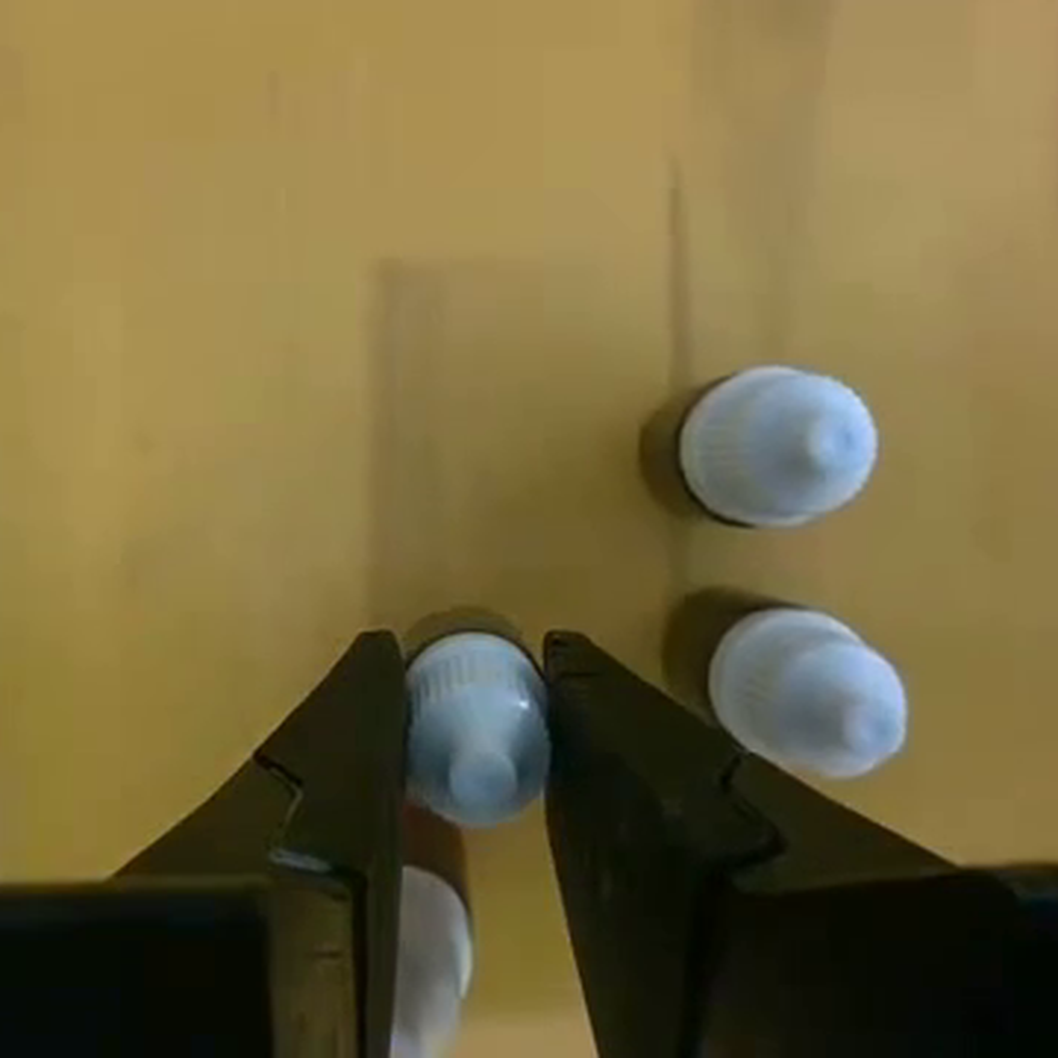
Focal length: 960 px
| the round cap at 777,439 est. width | 2.1 centimetres. |
